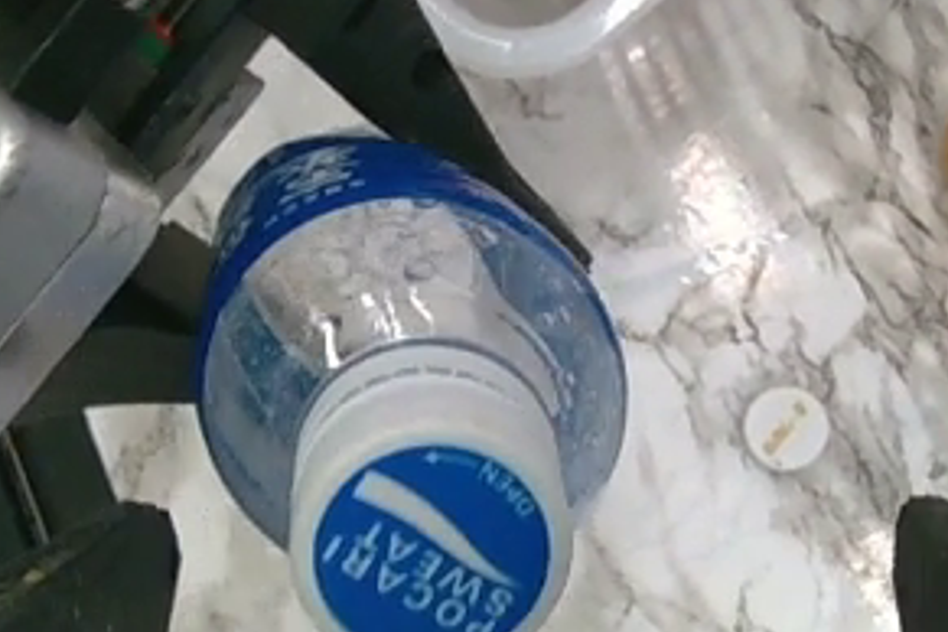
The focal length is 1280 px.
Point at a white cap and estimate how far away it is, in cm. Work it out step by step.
Position in the image: (431, 522)
Opposite edges: (291, 508), (568, 508)
Span in pixels = 568 − 291 = 277 px
Physical span ≈ 2.8 cm
Distance from the camera = focal length × physical span / span in pixels = 1280 × 2.8 / 277 = 12.9 cm
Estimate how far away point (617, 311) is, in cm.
45.1
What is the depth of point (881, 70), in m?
0.449
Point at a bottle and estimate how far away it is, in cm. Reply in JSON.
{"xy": [412, 359], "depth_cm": 14.7}
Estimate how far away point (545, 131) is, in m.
0.457
